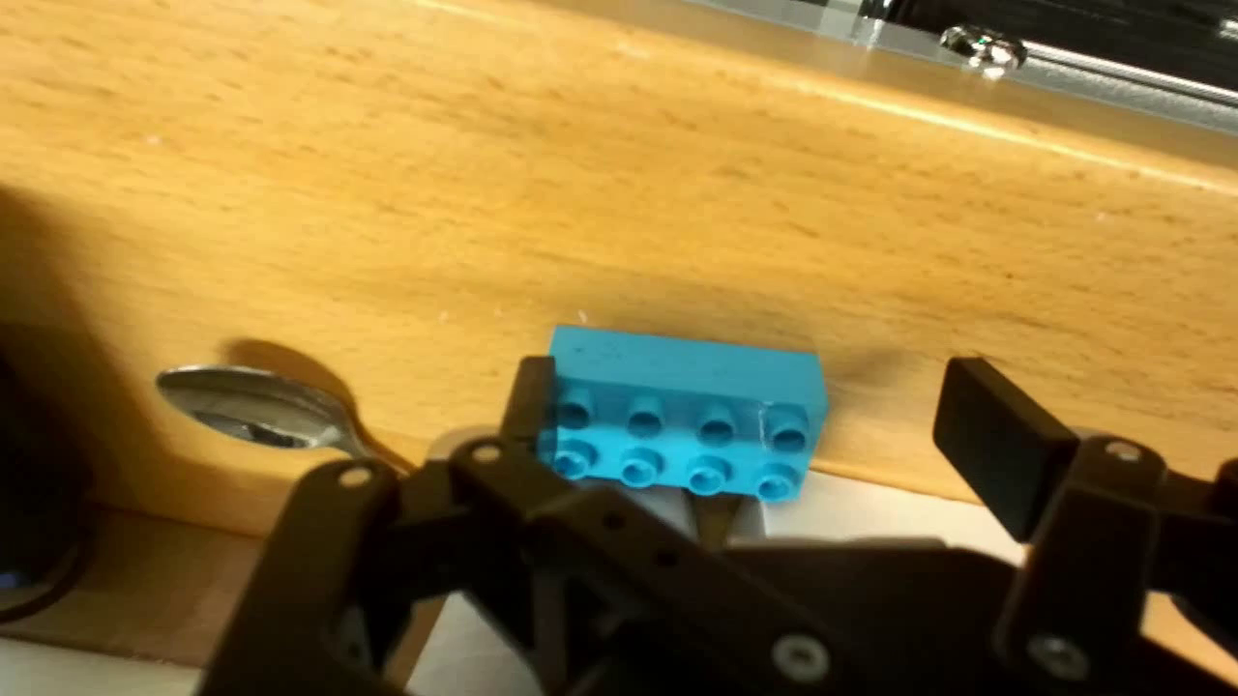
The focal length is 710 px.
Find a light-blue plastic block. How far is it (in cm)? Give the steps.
Pixel: (687, 406)
Edges: (675, 487), (692, 340)
Apparent size = √((692 − 675)² + (487 − 340)²) = 148 px
True size ≈ 3.4 cm
Depth = focal length × true size / apparent size = 710 × 3.4 / 148 = 16.3 cm
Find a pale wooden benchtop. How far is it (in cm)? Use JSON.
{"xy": [629, 214], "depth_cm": 14.9}
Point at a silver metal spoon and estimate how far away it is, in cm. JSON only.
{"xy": [256, 396], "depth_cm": 17.6}
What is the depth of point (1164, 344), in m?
0.157
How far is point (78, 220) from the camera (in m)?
0.160
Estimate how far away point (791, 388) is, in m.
0.157
